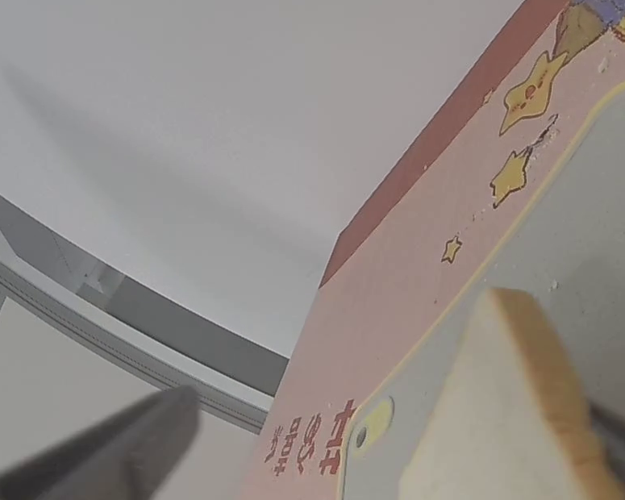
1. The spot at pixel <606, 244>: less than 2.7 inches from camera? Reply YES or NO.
NO
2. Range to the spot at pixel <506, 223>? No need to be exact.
~8 inches
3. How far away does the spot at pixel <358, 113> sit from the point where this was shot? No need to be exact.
~20 inches
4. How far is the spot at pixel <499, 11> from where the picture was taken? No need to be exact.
~13 inches
